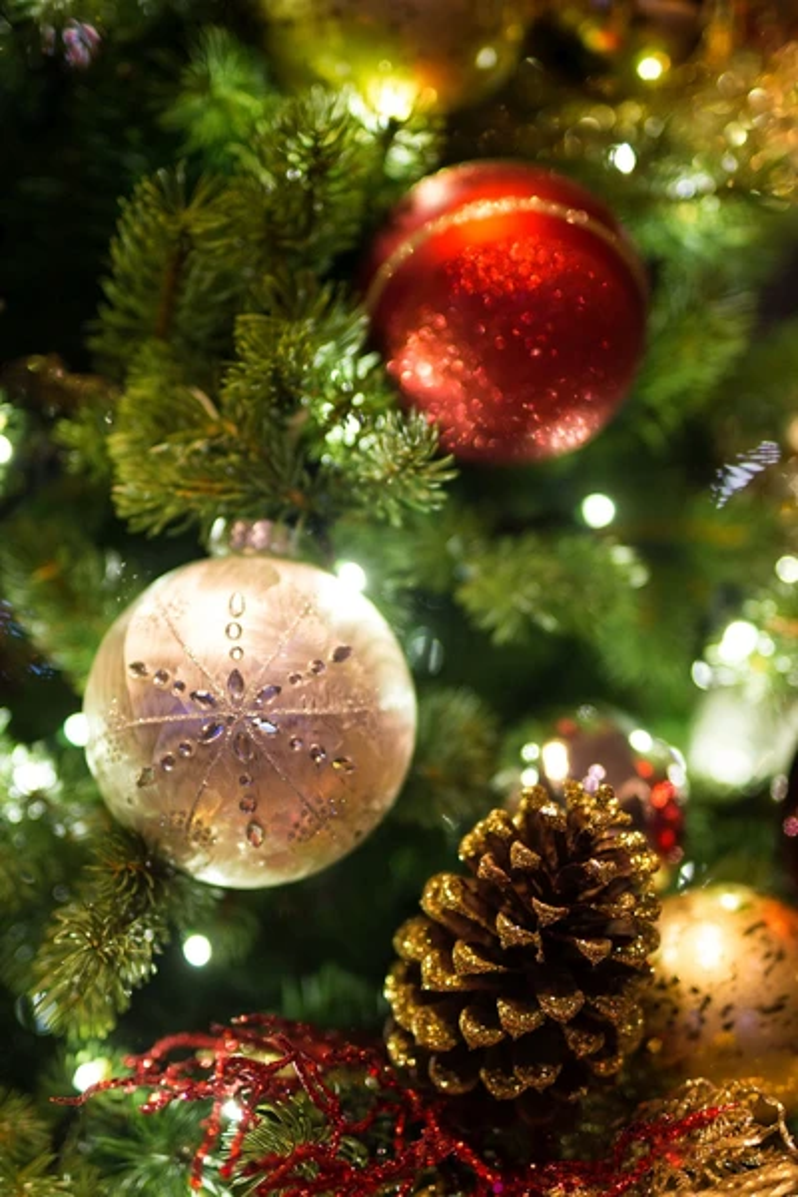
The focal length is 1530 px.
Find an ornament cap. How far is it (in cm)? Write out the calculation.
Pixel: (254, 537)
Endpoints: (210, 537), (300, 539)
Size in pixels = √((300 - 210)² + (539 - 537)²) = 90 px
Physical size ≈ 2.4 cm
Distance from the camera = focal length × physical size / size in pixels = 1530 × 2.4 / 90 = 40.8 cm
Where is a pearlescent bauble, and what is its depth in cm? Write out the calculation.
Pixel: (252, 721)
Endpoints: (168, 577), (332, 860)
Size in pixels = √((332 - 168)² + (860 - 577)²) = 327 px
Physical size ≈ 7.8 cm
Distance from the camera = focal length × physical size / size in pixels = 1530 × 7.8 / 327 = 36.5 cm
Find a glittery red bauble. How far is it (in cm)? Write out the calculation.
Pixel: (507, 310)
Endpoints: (459, 166), (559, 449)
Size in pixels = √((559 - 459)² + (449 - 166)²) = 300 px
Physical size ≈ 7.8 cm
Distance from the camera = focal length × physical size / size in pixels = 1530 × 7.8 / 300 = 39.8 cm
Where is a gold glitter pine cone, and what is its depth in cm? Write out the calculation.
Pixel: (529, 954)
Endpoints: (457, 1094), (609, 787)
Size in pixels = √((609 - 457)² + (1094 - 787)²) = 343 px
Physical size ≈ 7.9 cm
Distance from the camera = focal length × physical size / size in pixels = 1530 × 7.9 / 343 = 35.2 cm
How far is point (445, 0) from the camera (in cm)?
42.3
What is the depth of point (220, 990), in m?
0.449
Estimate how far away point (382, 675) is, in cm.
37.4
